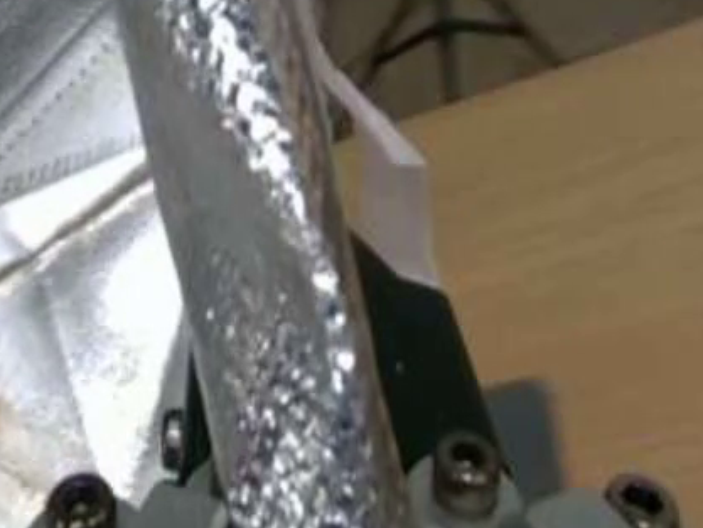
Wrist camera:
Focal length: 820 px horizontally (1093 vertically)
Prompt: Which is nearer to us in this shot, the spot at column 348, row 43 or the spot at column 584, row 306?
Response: The spot at column 584, row 306 is the nearer one.

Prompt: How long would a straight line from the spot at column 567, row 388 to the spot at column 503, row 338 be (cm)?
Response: Looks like 5.5 cm.

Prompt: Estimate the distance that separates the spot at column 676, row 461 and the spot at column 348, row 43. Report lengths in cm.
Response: 176.2 cm or so.

